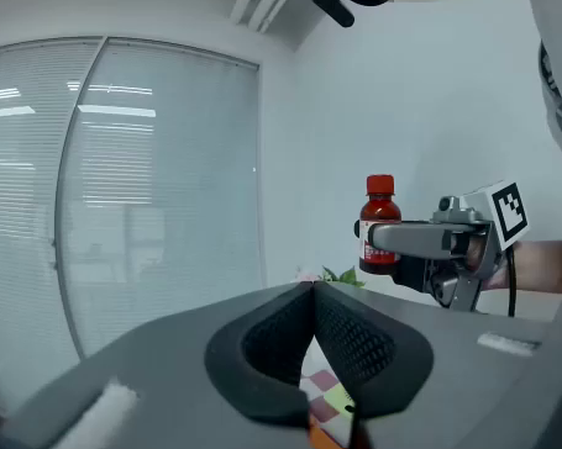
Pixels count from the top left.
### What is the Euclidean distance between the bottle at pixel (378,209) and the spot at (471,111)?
0.627 meters

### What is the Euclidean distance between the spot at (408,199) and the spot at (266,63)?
1.368 meters

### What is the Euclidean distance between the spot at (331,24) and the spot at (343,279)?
1.527 meters

